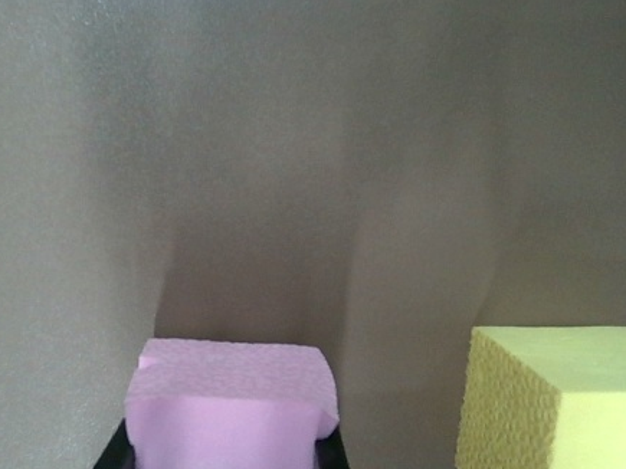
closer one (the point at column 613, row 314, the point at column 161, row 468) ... point at column 161, row 468
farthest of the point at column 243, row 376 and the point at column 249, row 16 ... point at column 249, row 16
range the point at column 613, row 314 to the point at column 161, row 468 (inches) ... 7
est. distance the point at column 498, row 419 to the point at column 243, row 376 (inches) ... 4
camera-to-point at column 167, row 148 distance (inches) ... 7
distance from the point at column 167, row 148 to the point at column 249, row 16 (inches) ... 2
